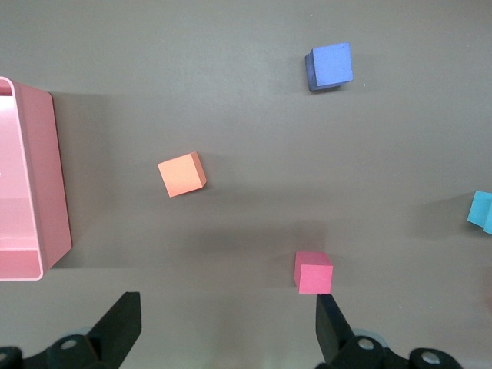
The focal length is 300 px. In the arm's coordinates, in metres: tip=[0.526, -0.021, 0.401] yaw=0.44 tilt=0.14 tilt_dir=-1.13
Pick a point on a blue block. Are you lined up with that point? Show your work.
Blue block: pixel (328, 63)
Where the gripper would land: (242, 171)
Error right in the image ≈ 0.141 m
Error up in the image ≈ 0.179 m
Image right, in the arm's axes = (cos(yaw), sin(yaw)) = (cos(0.44), sin(0.44)) = (0.905, 0.426)
Image up, in the arm's axes = (-sin(yaw), cos(yaw)) = (-0.426, 0.905)
Move = error right × image right + error up × image up = 0.141 × (0.905, 0.426) + 0.179 × (-0.426, 0.905) = (0.051, 0.222) m
Target = tip + move = (0.526, -0.021) + (0.051, 0.222) = (0.577, 0.201) m
Distance to move = √(0.051² + 0.222²) = 0.228 m
Lined up (within 0.02 m)? 0.228 ≥ 0.02, so no
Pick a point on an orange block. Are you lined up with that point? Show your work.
Orange block: pixel (183, 176)
Where the gripper would land: (242, 171)
Error right in the image ≈ -0.098 m
Error up in the image ≈ 0.004 m
Image right, in the arm's axes = (cos(yaw), sin(yaw)) = (cos(0.44), sin(0.44)) = (0.905, 0.426)
Image up, in the arm's axes = (-sin(yaw), cos(yaw)) = (-0.426, 0.905)
Move = error right × image right + error up × image up = -0.098 × (0.905, 0.426) + 0.004 × (-0.426, 0.905) = (-0.090, -0.038) m
Target = tip + move = (0.526, -0.021) + (-0.090, -0.038) = (0.436, -0.059) m
Distance to move = √((-0.090)² + (-0.038)²) = 0.098 m
Lined up (within 0.02 m)? 0.098 ≥ 0.02, so no
